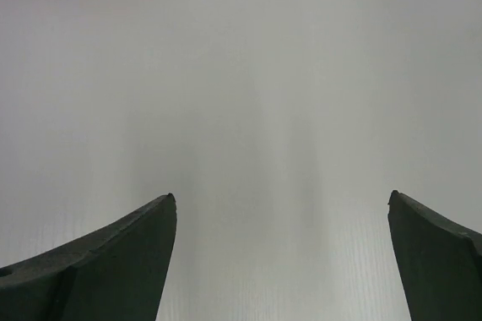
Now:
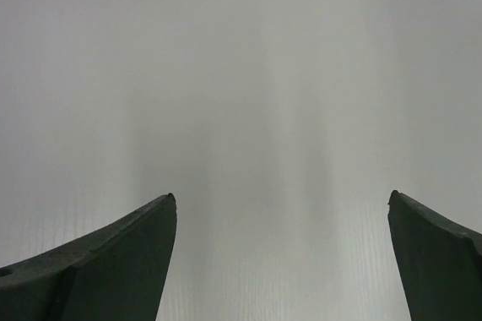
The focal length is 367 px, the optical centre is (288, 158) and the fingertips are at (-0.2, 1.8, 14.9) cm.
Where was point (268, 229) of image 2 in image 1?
[261, 233]
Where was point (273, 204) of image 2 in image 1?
[266, 208]
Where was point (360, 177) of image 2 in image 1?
[352, 181]
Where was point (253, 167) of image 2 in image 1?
[245, 172]
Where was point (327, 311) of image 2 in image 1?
[320, 314]
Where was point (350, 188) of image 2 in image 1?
[343, 192]
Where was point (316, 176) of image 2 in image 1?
[308, 181]
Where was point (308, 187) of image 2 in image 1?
[301, 191]
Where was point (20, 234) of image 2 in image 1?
[18, 241]
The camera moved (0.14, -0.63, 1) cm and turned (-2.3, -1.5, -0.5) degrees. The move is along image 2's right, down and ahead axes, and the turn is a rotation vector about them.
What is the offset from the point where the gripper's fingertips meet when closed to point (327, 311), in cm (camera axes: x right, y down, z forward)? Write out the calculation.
Match in image 1: (320, 314)
Lens distortion: small
Corrected for the turn = (320, 314) rotated by (2.3, 1.5, 0.5) degrees = (328, 298)
Disparity in y = 298 - 311 = -13 px
Pixels from centre = 298 - 158 = 140 px
Depth = (focal length × move down - pixels from centre × move ahead) / disparity = (367 × (-0.63) - 140 × 1) / (-13) = (-231.21 - 140) / (-13) = -371.21 / (-13) = 28.6 cm
Right of the camera = (x - centre x) × depth / focal length = (327 - 288) × 28.6 / 367 = 3.0 cm
Down from the camera = (y - centre y) × depth / focal length = (311 - 158) × 28.6 / 367 = 11.9 cm
Offset = (right, down, depth) - fingertips = (3.0, 11.9, 28.6) - (-0.2, 1.8, 14.9) = (3.2, 10.1, 13.7) cm
Between the fingers? no
